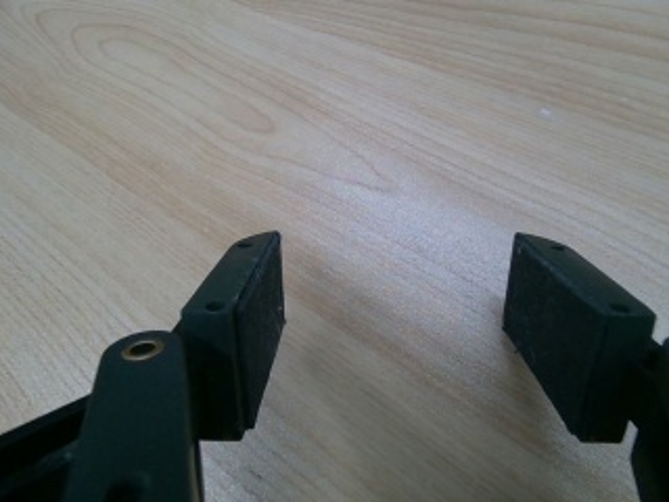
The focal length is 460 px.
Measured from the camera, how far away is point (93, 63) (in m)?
0.193

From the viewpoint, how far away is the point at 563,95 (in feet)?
0.448

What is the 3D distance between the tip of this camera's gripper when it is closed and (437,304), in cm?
1.3

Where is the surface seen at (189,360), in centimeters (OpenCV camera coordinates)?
(-2.2, 1.7, 7.1)

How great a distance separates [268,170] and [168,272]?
1.71 inches

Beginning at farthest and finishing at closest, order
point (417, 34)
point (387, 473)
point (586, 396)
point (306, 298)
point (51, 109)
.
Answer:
1. point (51, 109)
2. point (417, 34)
3. point (306, 298)
4. point (387, 473)
5. point (586, 396)

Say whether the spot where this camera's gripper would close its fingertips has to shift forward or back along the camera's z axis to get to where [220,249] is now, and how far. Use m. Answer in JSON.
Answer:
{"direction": "forward", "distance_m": 0.022}

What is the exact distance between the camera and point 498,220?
4.73 inches

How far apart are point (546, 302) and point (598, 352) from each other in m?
0.014

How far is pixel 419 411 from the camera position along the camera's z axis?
0.332 feet

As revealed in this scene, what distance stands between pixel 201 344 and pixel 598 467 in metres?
0.081

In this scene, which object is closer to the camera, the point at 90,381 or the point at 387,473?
the point at 387,473

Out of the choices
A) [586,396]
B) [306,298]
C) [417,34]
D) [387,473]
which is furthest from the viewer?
[417,34]

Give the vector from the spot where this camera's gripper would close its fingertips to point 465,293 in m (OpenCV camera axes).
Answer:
(0.018, 0.004, 0.000)

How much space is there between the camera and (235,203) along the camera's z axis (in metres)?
0.141

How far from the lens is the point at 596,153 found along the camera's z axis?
124 mm

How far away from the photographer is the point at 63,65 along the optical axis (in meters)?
0.196

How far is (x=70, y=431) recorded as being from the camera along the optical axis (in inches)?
2.64

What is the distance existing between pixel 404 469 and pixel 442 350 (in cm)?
2.8

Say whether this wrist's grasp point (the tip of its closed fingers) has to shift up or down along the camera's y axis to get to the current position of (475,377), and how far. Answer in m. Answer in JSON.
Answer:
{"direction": "down", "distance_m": 0.022}

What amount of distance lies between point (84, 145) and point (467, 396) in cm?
15.5

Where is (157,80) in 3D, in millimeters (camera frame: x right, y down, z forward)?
(-68, -66, 179)

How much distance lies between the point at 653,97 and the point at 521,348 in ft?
0.298

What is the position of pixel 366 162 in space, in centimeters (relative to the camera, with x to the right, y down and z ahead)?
(1.0, -2.7, 13.9)

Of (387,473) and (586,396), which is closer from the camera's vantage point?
(586,396)

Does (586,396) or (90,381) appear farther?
(90,381)

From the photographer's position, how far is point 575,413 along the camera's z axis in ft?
0.230
